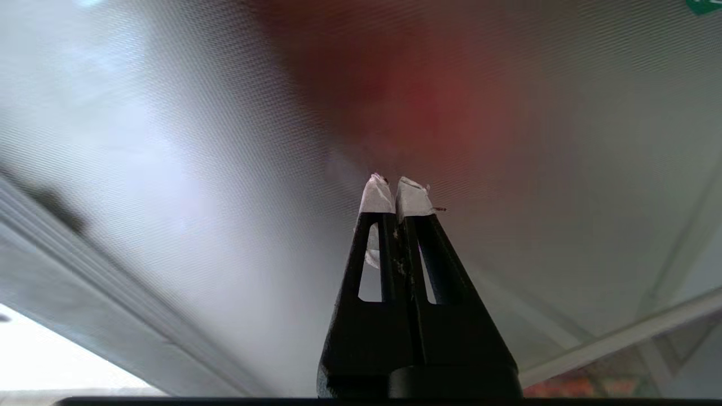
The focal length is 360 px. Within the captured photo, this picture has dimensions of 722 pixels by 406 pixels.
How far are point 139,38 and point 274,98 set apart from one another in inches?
2.39

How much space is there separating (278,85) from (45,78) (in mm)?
100

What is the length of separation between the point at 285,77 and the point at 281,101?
13 millimetres

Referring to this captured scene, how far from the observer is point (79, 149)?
180 mm

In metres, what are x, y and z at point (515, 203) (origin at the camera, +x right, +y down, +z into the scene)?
(0.099, 0.000, 0.234)

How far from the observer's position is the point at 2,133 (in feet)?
0.552

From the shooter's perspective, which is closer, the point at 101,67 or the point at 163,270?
the point at 101,67

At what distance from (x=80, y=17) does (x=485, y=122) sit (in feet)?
0.621

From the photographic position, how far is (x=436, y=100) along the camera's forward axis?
7.50 inches

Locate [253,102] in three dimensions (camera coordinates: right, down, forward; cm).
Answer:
(-5.4, -5.0, 18.0)

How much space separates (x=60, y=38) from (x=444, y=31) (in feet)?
0.540

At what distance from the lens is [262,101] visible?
18.0 cm

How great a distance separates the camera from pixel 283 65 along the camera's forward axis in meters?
0.170

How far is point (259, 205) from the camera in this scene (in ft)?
0.709

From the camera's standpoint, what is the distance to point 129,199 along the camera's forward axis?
19.6cm

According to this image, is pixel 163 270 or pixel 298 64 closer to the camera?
pixel 298 64

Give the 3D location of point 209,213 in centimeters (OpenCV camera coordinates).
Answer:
(-8.9, 0.5, 21.1)

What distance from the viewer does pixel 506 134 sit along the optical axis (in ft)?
0.661

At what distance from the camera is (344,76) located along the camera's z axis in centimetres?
17.7

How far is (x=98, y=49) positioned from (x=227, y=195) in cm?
8.9

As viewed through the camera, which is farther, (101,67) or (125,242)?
(125,242)
